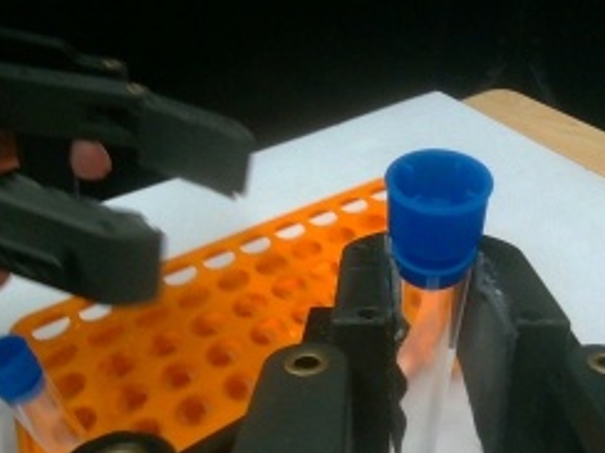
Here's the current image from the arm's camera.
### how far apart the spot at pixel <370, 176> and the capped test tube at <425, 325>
The capped test tube at <425, 325> lies at a distance from the spot at pixel <370, 176> of about 379 mm.

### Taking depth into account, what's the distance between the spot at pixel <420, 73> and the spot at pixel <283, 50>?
The distance separating the spot at pixel <420, 73> and the spot at pixel <283, 50> is roughly 452 mm.

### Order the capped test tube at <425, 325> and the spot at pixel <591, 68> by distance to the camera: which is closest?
Of the spot at pixel <591, 68> and the capped test tube at <425, 325>, the one nearer the lens is the capped test tube at <425, 325>.

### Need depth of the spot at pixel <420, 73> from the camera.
From the lens, the spot at pixel <420, 73> is about 1431 mm away.

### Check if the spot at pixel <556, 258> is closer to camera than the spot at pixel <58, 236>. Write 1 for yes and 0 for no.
0

